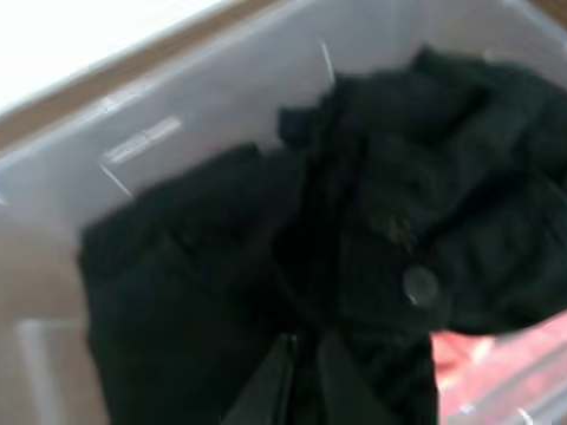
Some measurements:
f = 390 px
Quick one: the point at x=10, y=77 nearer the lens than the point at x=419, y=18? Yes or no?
No.

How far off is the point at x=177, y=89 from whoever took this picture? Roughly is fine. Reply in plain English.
Estimated at 27 centimeters.

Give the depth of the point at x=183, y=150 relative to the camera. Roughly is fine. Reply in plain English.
The depth is 32 centimeters.

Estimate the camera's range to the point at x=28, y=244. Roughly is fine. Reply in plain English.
I'd say 31 centimeters.

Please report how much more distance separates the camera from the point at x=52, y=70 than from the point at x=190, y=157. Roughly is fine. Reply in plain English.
It's 12 centimeters deeper.

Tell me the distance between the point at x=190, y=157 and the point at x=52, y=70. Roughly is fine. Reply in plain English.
Best guess: 25 centimeters.

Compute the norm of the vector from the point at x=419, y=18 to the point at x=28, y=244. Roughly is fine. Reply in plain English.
Estimated: 35 centimeters.

